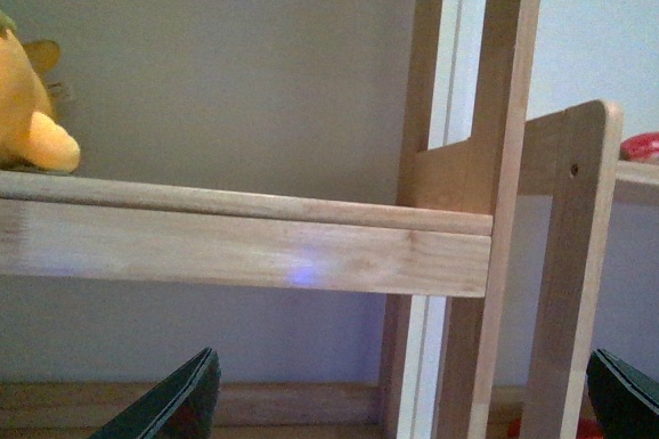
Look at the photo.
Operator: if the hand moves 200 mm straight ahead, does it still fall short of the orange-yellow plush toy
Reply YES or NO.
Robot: YES.
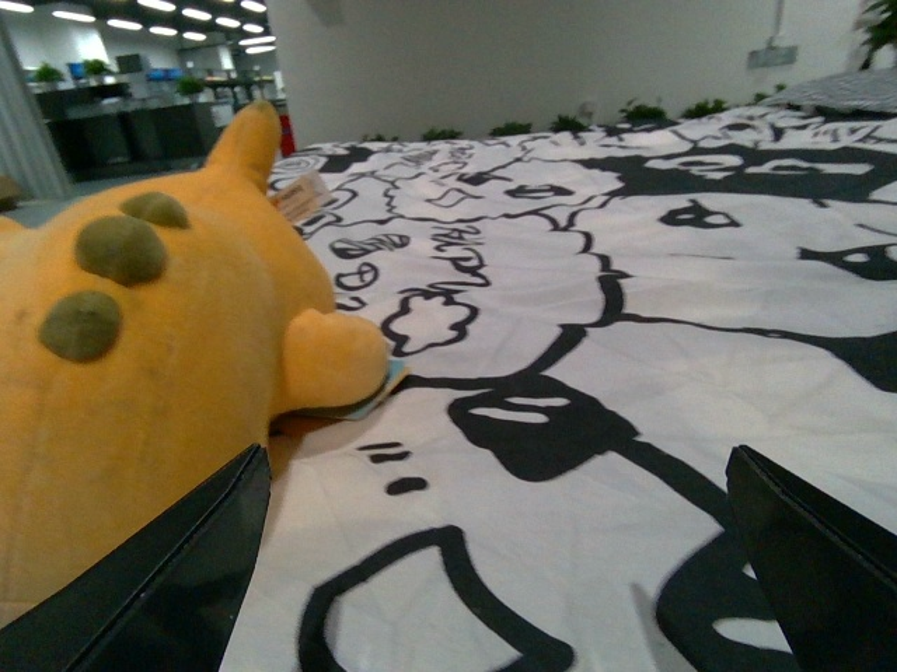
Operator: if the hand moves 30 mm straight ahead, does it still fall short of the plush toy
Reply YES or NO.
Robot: YES.
